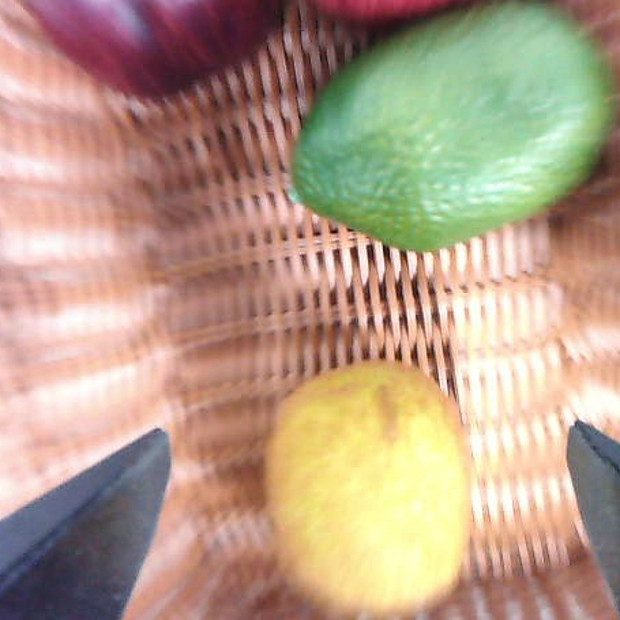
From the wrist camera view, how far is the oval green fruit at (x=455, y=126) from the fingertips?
7.5 cm.
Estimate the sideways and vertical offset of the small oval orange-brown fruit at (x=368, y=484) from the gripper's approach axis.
Left by 0.2 cm, down by 2.9 cm.
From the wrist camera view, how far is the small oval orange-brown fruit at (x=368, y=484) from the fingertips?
3.7 cm.
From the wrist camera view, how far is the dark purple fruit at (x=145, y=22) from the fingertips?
11.2 cm.
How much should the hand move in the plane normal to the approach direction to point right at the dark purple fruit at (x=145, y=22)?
Left by 5.5 cm, up by 8.0 cm.
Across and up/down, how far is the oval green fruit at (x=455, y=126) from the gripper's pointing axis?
Right by 1.9 cm, up by 5.7 cm.
